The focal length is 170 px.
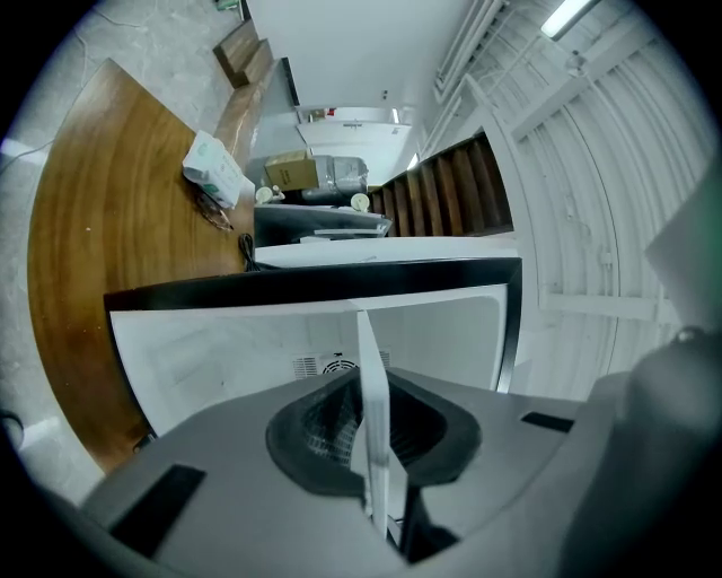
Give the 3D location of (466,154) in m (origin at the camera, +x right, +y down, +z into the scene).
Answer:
(1.363, -1.747, 1.730)

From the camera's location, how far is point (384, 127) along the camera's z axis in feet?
8.211

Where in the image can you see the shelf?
(372, 430)

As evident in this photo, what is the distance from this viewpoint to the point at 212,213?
0.324m

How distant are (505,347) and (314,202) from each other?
7.590 ft

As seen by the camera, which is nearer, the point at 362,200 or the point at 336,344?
the point at 336,344

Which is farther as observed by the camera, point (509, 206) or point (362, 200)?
point (509, 206)

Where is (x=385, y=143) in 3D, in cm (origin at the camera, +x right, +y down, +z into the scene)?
(46.4, -309.1, 308.4)

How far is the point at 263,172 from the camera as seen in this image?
1343 millimetres

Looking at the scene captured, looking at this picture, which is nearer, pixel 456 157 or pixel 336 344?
pixel 336 344

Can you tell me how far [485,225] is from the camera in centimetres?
173.3

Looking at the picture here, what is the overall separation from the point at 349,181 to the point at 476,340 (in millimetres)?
2283

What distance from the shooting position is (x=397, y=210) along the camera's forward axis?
104.62 inches

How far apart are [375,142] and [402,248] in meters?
3.307

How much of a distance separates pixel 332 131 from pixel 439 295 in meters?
3.873

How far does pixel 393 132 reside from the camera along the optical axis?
2.689 metres

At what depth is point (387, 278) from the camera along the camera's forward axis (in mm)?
107

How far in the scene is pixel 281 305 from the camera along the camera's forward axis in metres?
0.102
